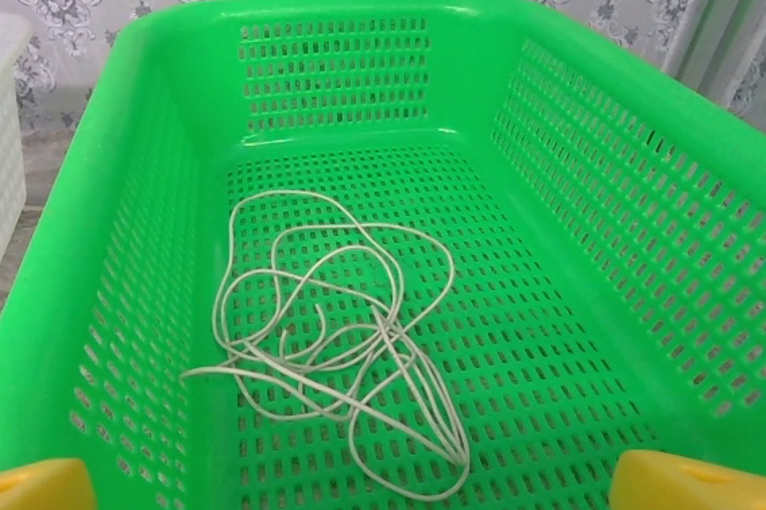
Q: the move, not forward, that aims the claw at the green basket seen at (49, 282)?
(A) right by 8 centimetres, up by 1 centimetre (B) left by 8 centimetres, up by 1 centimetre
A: B
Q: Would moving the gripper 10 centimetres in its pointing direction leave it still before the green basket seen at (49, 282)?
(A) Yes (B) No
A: B
